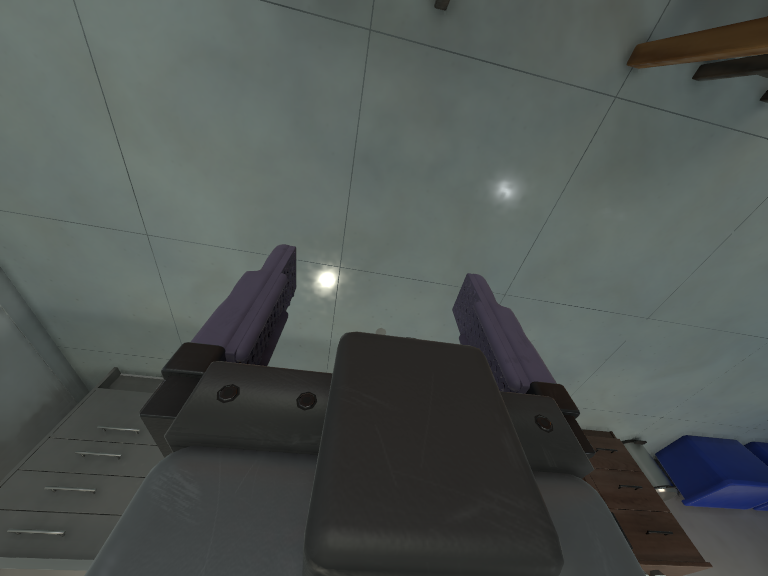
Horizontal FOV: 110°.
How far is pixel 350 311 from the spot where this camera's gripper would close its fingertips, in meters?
1.36

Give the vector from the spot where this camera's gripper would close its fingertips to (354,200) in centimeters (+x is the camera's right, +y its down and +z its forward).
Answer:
(-12.3, -36.5, 99.4)

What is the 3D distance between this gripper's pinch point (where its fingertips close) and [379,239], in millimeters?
1118

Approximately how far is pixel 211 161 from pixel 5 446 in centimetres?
193.1

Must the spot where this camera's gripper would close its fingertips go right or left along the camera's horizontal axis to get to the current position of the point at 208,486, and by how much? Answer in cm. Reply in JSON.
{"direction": "left", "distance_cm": 2.9}

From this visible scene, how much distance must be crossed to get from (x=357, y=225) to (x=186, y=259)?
0.84 metres

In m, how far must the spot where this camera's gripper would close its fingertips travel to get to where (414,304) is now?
1.33

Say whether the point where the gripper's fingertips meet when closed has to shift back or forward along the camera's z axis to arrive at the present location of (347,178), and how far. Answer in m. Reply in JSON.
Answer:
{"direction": "forward", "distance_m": 0.943}

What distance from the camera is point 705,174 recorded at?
110.4 cm

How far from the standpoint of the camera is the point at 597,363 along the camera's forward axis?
1.76m

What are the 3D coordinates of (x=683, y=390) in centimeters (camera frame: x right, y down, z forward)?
(212.5, 72.7, 193.5)

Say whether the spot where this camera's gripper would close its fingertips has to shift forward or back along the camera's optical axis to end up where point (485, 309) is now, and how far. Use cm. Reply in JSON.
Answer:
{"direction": "back", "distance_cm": 3.0}

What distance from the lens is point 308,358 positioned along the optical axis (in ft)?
5.62

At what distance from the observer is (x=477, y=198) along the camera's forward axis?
1.15m

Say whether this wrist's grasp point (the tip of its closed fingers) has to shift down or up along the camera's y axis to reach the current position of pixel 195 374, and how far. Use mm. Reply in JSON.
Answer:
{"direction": "down", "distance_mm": 28}

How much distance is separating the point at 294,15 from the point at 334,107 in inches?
9.98

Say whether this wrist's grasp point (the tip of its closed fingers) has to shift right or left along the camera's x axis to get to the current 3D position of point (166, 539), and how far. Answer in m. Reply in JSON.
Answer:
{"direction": "left", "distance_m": 0.031}

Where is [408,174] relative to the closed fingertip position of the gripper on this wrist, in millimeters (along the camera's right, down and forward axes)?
(100, -451, 937)

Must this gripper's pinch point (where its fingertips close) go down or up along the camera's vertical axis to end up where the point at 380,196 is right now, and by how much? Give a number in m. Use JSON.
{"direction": "up", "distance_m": 0.379}

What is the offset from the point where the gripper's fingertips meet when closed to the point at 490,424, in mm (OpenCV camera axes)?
(19, 26, -114)
